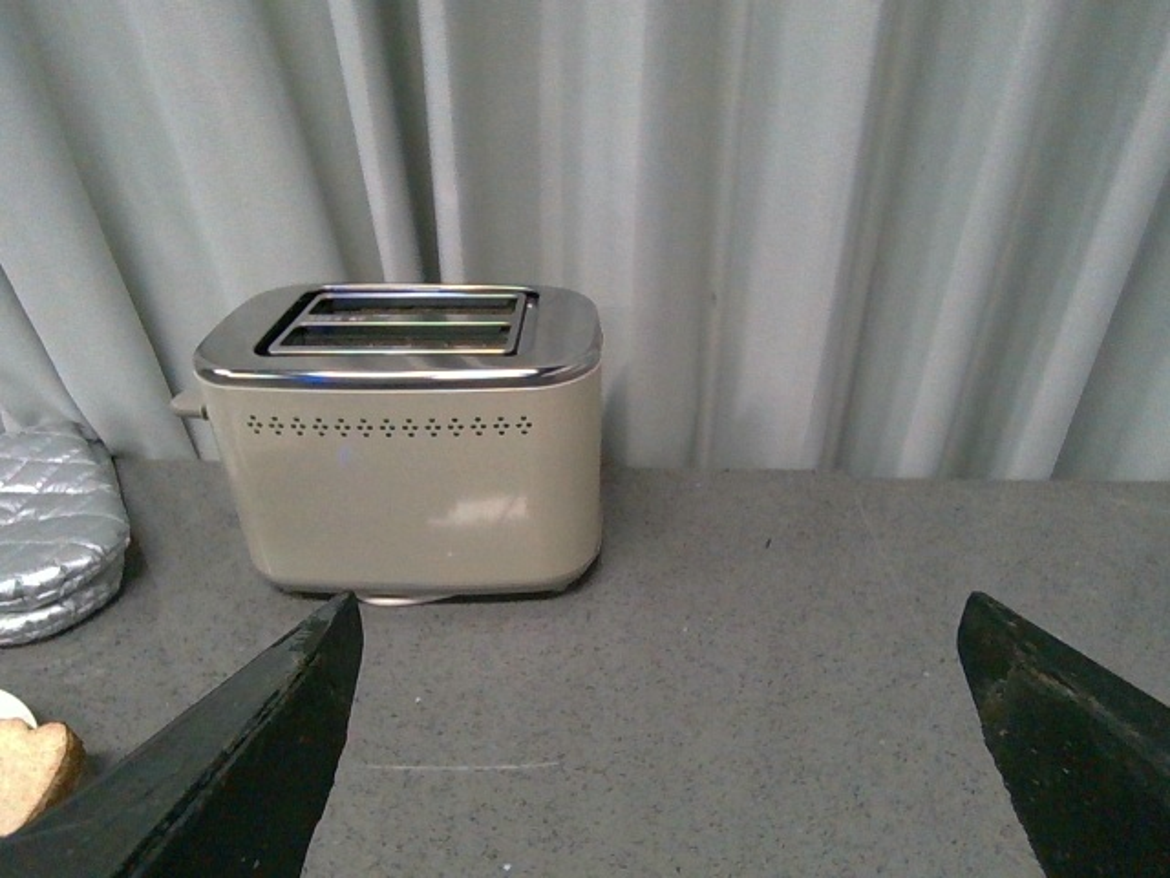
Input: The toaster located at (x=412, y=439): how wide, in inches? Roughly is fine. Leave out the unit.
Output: 9
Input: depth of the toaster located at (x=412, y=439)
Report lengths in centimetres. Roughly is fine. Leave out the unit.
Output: 43
